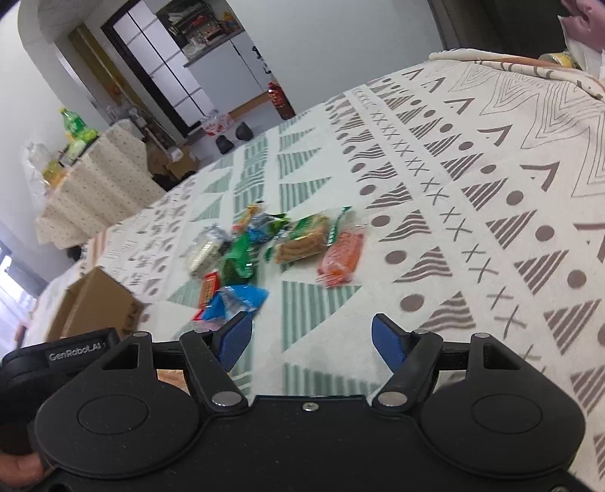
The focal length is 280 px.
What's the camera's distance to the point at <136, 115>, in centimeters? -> 245.5 cm
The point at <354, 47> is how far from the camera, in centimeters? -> 118.3 cm
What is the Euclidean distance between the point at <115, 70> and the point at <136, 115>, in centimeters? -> 72.0 cm
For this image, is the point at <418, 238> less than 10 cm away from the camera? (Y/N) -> N
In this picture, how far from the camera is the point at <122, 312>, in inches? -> 12.4 in
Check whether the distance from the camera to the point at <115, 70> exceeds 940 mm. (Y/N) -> Y
